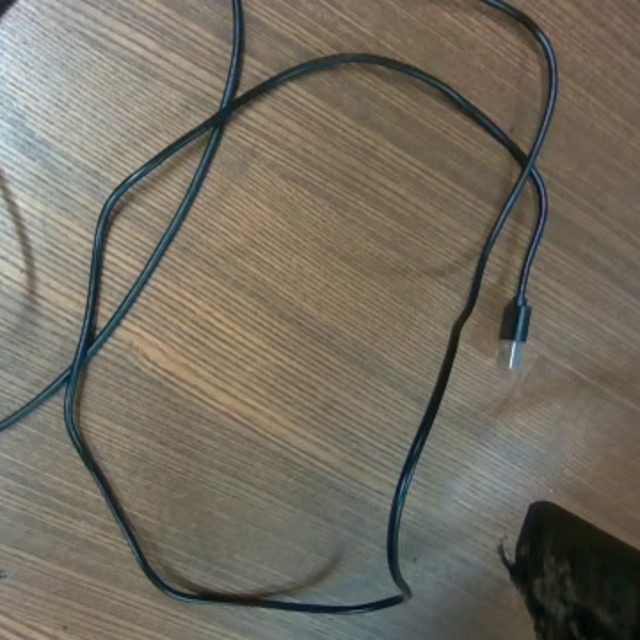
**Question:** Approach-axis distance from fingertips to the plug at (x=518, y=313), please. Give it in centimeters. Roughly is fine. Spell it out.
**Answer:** sixteen centimetres

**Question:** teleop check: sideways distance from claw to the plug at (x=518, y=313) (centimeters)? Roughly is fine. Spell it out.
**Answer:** twelve centimetres to the right

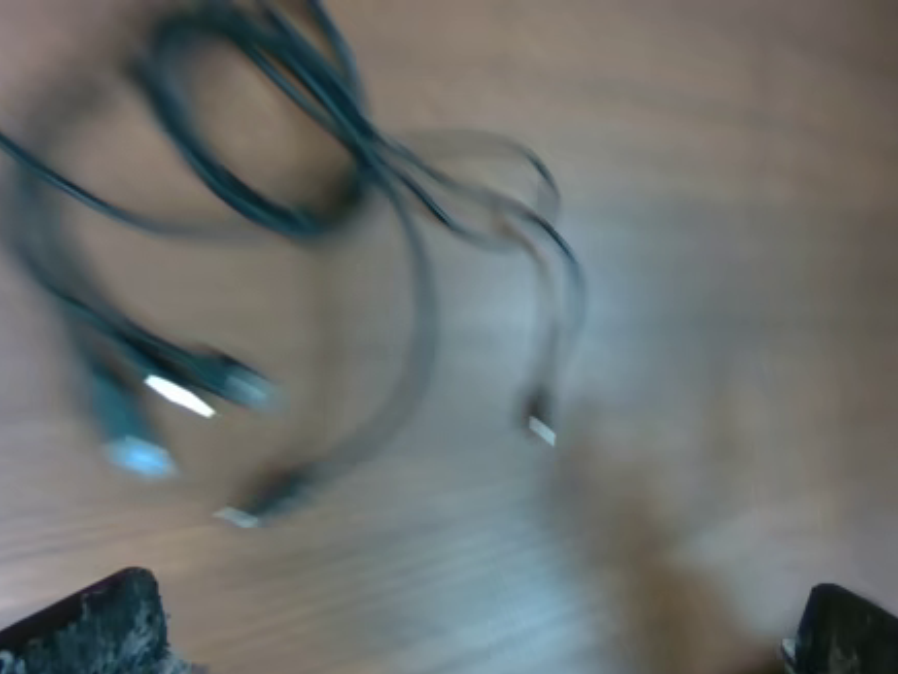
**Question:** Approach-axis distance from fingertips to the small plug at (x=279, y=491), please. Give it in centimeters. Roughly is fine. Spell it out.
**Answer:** sixteen centimetres

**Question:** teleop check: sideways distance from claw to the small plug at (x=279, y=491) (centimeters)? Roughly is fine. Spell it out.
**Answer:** nine centimetres to the left

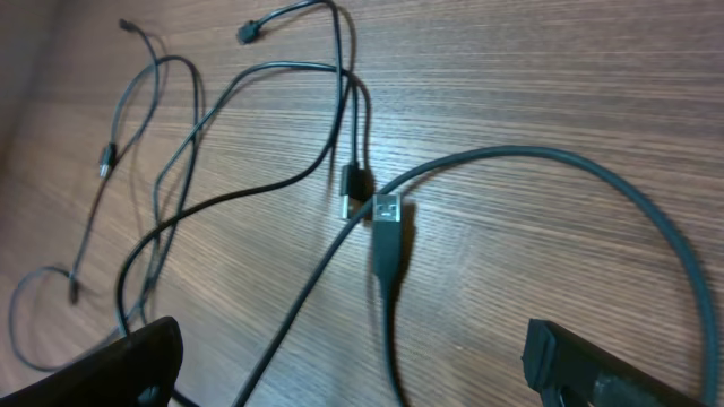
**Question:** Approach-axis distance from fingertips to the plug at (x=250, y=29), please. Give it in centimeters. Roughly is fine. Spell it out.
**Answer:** twenty-two centimetres

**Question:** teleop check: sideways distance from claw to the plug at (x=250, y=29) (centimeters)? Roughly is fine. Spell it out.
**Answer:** eight centimetres to the left

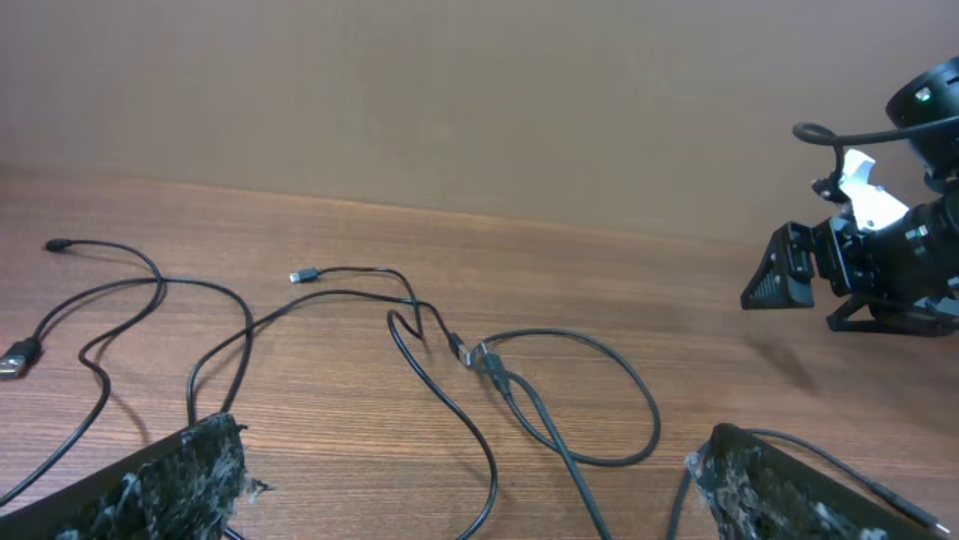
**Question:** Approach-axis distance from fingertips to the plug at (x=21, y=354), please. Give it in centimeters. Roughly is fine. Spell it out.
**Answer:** eighteen centimetres

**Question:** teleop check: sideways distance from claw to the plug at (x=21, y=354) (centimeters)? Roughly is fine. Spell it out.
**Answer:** twenty-nine centimetres to the left

